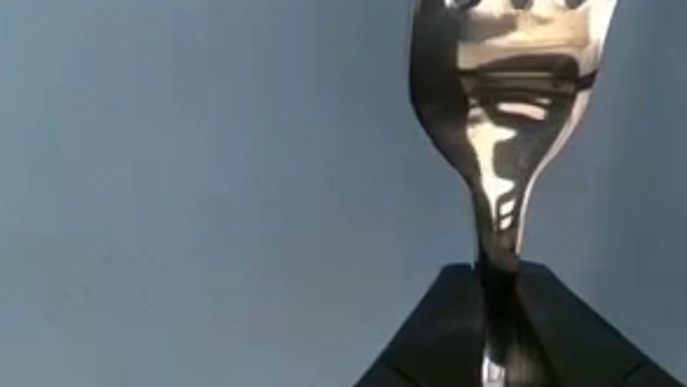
Give me the range from the camera to the fork at pixel column 524, row 45. I need it in centimetres. Number only.
10.2

Give the depth of the point at column 676, row 57 relative to the camera. I need it in centimetres. Number only.
13.1

Report the depth value at the point at column 73, row 174. I need it in centimetres. Number only.
12.5

